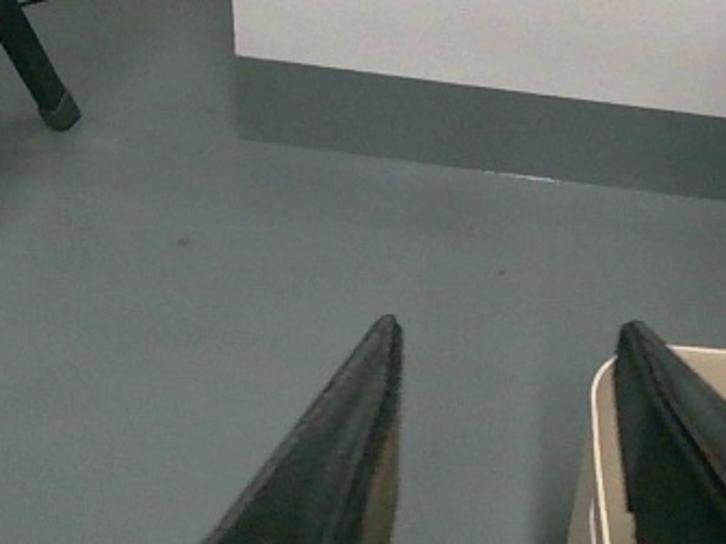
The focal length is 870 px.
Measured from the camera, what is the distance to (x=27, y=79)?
1.095 meters

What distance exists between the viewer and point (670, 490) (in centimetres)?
8.4

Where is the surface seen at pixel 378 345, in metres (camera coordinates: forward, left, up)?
(0.096, -0.002, -0.008)

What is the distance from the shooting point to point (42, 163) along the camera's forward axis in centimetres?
112.4

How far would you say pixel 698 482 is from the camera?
77mm

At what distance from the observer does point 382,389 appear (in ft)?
0.285

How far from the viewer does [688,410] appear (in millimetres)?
80

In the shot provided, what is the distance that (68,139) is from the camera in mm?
1170

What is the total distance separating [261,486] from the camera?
74mm

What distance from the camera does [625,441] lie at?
3.81 inches
